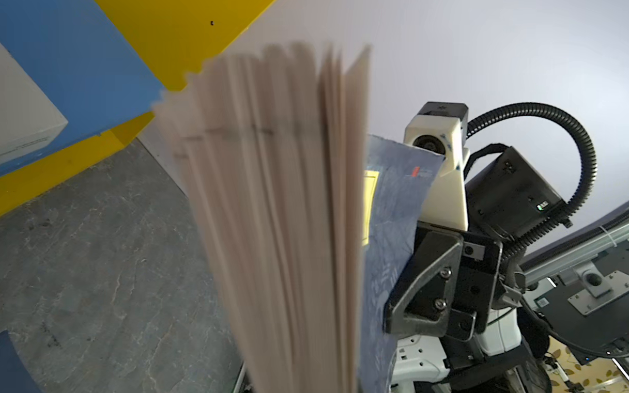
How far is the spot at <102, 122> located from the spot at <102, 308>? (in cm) 22.3 centimeters
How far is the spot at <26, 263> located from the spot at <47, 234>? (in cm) 4.5 centimeters
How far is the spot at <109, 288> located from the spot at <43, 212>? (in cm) 12.4 centimeters
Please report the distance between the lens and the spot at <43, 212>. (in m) 0.446 meters
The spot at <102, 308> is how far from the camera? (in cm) 44.8 centimeters
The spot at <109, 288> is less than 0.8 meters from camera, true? yes
